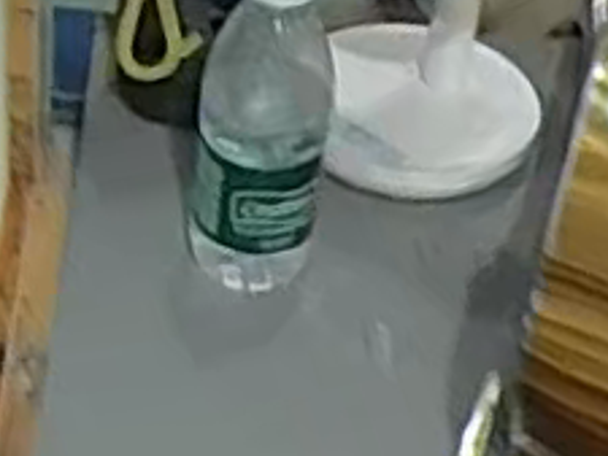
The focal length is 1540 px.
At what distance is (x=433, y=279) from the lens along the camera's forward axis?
0.80 m

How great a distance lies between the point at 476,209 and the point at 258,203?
14.9cm

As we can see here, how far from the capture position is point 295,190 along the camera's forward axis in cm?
70.7

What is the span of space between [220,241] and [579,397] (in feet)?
0.63

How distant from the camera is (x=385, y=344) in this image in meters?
0.70

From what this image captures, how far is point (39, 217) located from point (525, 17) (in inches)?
24.19

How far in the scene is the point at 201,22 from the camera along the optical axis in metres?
0.79

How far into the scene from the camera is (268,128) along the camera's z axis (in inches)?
27.41

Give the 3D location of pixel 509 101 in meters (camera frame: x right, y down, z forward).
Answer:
(0.107, -0.067, 0.835)

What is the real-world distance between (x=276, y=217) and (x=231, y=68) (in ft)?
0.24

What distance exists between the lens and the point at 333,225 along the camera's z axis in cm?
77.5

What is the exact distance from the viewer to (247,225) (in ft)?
2.35

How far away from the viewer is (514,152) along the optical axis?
819 mm

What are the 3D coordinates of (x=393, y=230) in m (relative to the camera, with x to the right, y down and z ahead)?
(0.045, 0.002, 0.803)

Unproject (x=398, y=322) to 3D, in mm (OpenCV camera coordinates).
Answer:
(43, 43, 716)

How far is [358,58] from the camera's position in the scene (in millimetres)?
842
